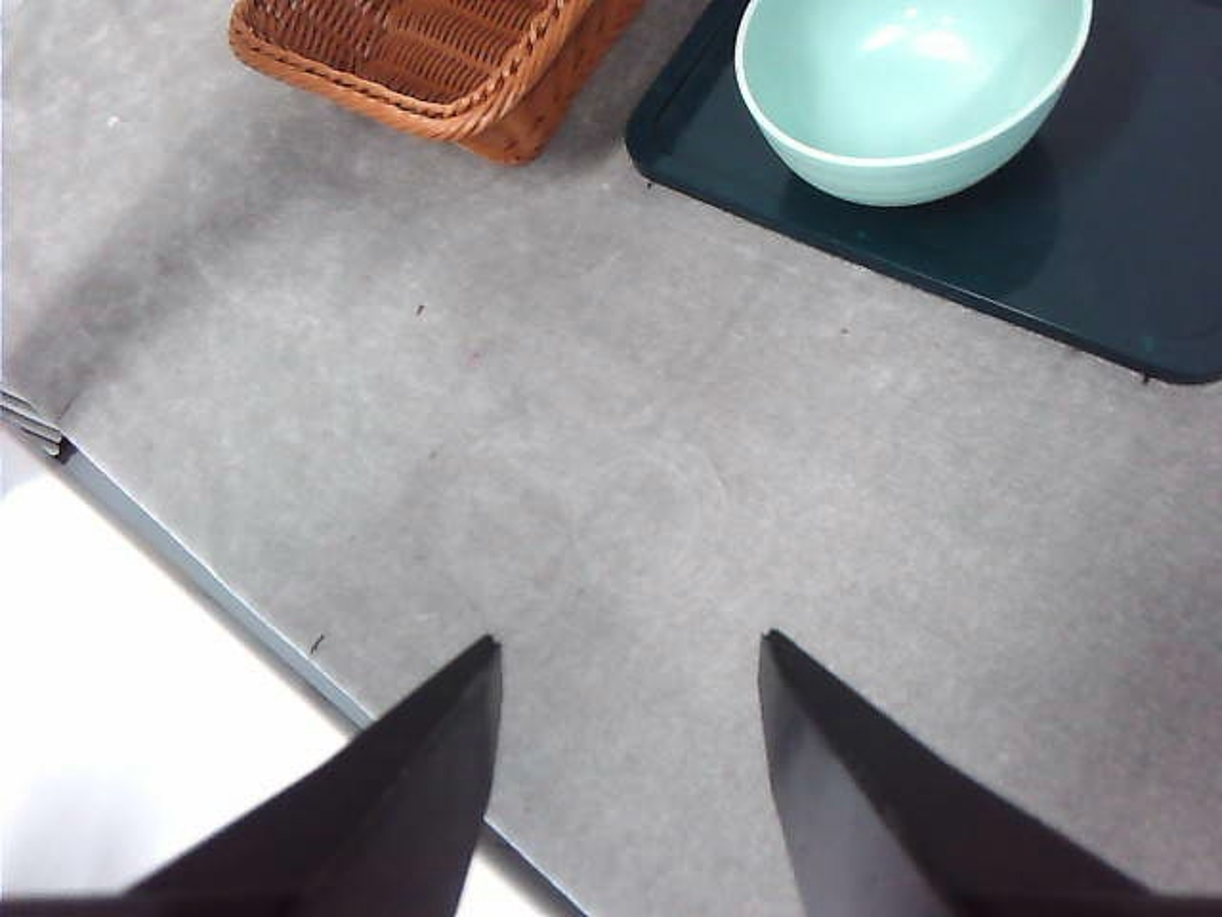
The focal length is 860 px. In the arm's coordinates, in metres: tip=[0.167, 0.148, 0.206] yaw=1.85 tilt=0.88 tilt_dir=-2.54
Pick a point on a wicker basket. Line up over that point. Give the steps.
Wicker basket: pixel (499, 85)
Spot straight below the gripper: (831, 780)
Gap right in the picture ≈ -0.097 m
Gap up in the picture ≈ 0.264 m
Picture right, in the arm's axes = (cos(yaw), sin(yaw)) = (cos(1.85), sin(1.85)) = (-0.276, 0.961)
Picture up, in the arm's axes = (-sin(yaw), cos(yaw)) = (-0.961, -0.276)
Move = gap right · picture right + gap up · picture up = -0.097 · (-0.276, 0.961) + 0.264 · (-0.961, -0.276) = (-0.227, -0.166) m
Target = tip + move = (0.167, 0.148) + (-0.227, -0.166) = (-0.060, -0.018) m
Length of the move = √((-0.227)² + (-0.166)²) = 0.281 m
Lined up already (within 0.02 m)? 0.281 ≥ 0.02, so no
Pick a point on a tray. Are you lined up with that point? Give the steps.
Tray: pixel (1083, 243)
Spot straight below the gripper: (831, 780)
Gap right in the picture ≈ 0.109 m
Gap up in the picture ≈ 0.181 m
Picture right, in the arm's axes = (cos(yaw), sin(yaw)) = (cos(1.85), sin(1.85)) = (-0.276, 0.961)
Picture up, in the arm's axes = (-sin(yaw), cos(yaw)) = (-0.961, -0.276)
Move = gap right · picture right + gap up · picture up = 0.109 · (-0.276, 0.961) + 0.181 · (-0.961, -0.276) = (-0.204, 0.055) m
Target = tip + move = (0.167, 0.148) + (-0.204, 0.055) = (-0.037, 0.203) m
Length of the move = √((-0.204)² + 0.055²) = 0.211 m
Lined up (within 0.02 m)? 0.211 ≥ 0.02, so no
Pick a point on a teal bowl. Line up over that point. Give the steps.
Teal bowl: pixel (892, 104)
Spot straight below the gripper: (831, 780)
Gap right in the picture ≈ 0.053 m
Gap up in the picture ≈ 0.261 m
Picture right, in the arm's axes = (cos(yaw), sin(yaw)) = (cos(1.85), sin(1.85)) = (-0.276, 0.961)
Picture up, in the arm's axes = (-sin(yaw), cos(yaw)) = (-0.961, -0.276)
Move = gap right · picture right + gap up · picture up = 0.053 · (-0.276, 0.961) + 0.261 · (-0.961, -0.276) = (-0.265, -0.021) m
Target = tip + move = (0.167, 0.148) + (-0.265, -0.021) = (-0.098, 0.127) m
Length of the move = √((-0.265)² + (-0.021)²) = 0.266 m
Lined up already (within 0.02 m)? 0.266 ≥ 0.02, so no
